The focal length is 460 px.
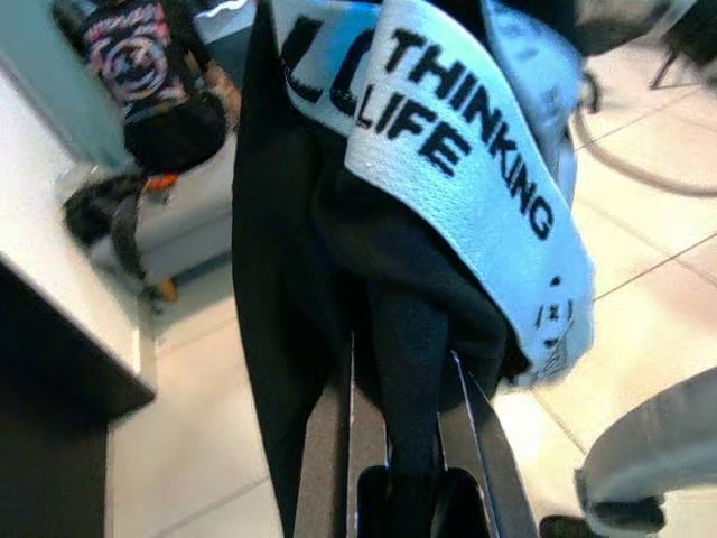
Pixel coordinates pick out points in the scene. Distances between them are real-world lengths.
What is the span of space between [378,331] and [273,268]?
43mm

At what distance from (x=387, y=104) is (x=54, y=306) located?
3.910 feet

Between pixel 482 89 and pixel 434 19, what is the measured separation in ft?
0.044

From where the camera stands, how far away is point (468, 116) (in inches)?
2.96

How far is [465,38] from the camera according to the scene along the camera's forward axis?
72 millimetres

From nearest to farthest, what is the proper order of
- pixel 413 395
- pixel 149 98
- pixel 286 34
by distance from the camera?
pixel 413 395 → pixel 286 34 → pixel 149 98

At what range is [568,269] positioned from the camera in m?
0.106

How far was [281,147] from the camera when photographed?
108 mm

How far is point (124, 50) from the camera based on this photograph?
1327mm

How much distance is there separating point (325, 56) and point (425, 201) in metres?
0.042

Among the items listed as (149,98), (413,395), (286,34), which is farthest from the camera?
(149,98)

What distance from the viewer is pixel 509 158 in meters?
0.086

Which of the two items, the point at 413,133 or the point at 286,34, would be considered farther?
the point at 286,34

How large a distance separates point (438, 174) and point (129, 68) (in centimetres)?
153.6

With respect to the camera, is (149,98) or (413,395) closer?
(413,395)

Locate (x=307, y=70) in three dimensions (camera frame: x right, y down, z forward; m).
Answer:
(-0.012, -0.042, 0.098)

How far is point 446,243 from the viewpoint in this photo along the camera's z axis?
79 millimetres

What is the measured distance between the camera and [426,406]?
72 millimetres

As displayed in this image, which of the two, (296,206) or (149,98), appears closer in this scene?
(296,206)

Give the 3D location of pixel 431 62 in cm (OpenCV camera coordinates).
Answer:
(1.1, -3.2, 7.1)

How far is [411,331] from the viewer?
74 mm

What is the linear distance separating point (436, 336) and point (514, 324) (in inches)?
1.11

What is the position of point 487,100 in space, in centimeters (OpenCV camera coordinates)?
(2.1, -2.8, 7.7)
